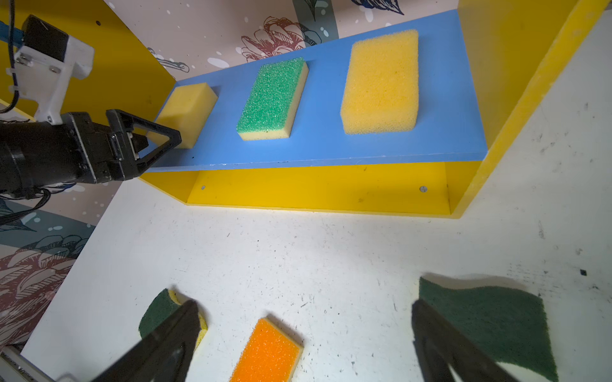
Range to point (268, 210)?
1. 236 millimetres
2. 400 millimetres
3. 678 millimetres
2
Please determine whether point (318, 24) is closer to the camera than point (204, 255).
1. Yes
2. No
2
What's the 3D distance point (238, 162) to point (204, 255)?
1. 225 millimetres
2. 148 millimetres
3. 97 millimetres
1
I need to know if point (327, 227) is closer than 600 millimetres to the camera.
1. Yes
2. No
1
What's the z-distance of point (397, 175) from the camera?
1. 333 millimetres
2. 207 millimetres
1
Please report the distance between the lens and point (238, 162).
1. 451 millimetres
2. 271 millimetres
2
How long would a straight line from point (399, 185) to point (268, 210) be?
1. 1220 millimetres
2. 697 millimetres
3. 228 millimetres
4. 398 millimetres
3
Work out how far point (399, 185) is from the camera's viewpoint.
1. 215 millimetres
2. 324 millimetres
2
